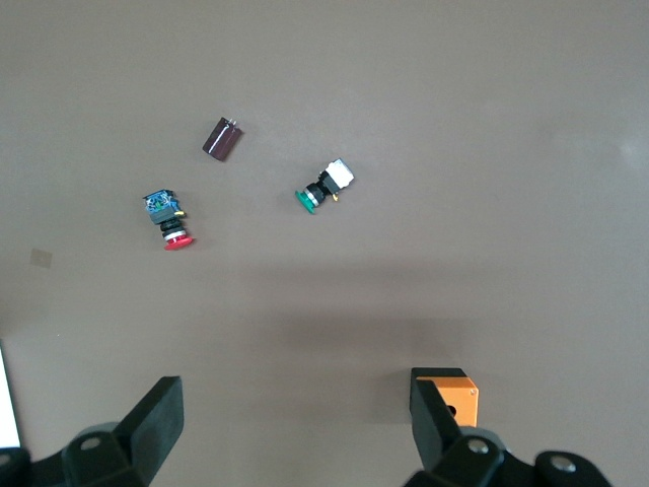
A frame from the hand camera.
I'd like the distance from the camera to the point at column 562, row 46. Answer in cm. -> 52.4cm.
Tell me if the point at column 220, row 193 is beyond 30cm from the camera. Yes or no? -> Yes.
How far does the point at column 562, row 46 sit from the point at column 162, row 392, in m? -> 0.627m.
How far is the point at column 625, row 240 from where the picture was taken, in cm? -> 55.7cm.
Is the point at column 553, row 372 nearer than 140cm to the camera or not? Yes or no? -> Yes.
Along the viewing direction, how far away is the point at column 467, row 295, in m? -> 0.568m.
